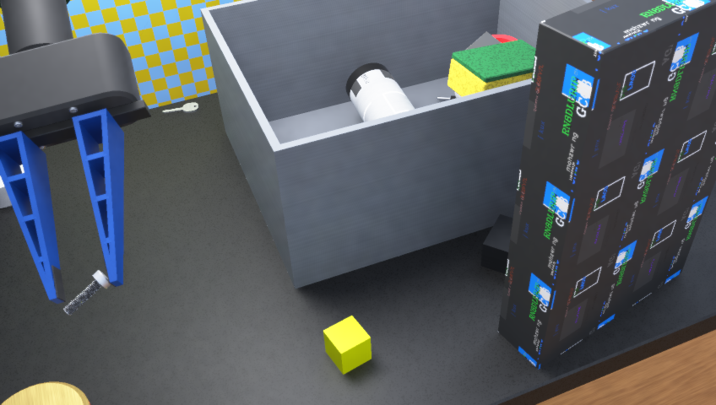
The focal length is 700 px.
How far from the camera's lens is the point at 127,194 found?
821mm

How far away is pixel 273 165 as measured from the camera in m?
0.61

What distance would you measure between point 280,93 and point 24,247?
35.2cm

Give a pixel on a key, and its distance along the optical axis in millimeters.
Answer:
[185, 108], 951 millimeters

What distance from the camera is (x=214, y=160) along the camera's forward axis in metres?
0.86

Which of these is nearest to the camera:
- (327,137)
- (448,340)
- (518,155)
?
(327,137)

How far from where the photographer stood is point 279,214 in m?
0.65

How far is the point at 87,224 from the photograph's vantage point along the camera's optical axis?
0.78m

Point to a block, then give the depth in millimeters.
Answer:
[347,344], 604 millimeters

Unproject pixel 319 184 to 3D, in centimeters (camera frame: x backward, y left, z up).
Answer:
(-62.5, 3.4, 1.6)

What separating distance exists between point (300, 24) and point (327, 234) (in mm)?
309

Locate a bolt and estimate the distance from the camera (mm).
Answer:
[88, 292], 411 mm

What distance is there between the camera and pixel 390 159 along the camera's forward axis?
2.097ft

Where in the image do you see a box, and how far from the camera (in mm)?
(609, 166), 487 mm

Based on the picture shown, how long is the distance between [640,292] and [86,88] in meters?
0.51

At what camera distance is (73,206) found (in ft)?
2.65

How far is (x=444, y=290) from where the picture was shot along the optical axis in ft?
2.25

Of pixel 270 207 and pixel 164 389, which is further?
pixel 270 207

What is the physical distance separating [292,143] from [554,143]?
0.22 meters

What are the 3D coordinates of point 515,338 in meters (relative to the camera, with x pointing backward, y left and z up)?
(-0.622, -0.140, -0.121)

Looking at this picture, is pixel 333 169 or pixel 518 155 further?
pixel 518 155
